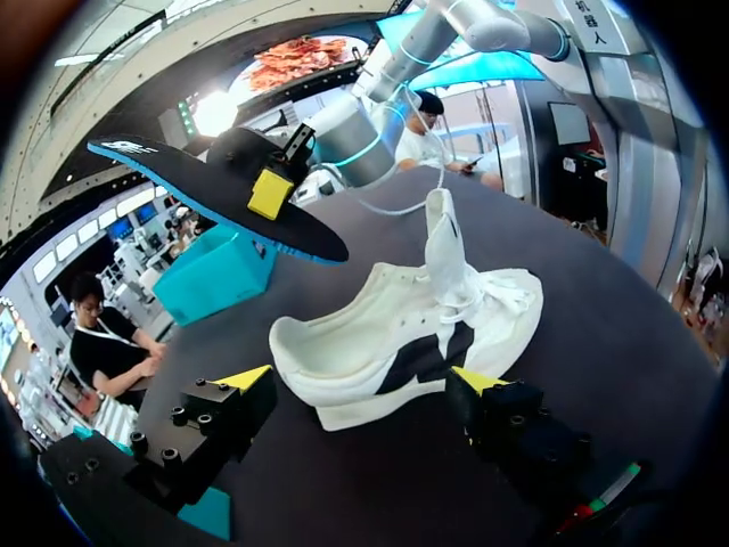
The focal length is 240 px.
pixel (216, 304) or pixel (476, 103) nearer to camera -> Pixel (216, 304)
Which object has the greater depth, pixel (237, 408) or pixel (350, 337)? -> Pixel (350, 337)
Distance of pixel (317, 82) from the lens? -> 199 inches
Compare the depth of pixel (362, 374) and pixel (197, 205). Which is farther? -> Pixel (362, 374)
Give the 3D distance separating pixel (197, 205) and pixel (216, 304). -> 19 inches
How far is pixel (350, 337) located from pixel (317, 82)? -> 295 inches
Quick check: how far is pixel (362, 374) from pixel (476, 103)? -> 161 inches
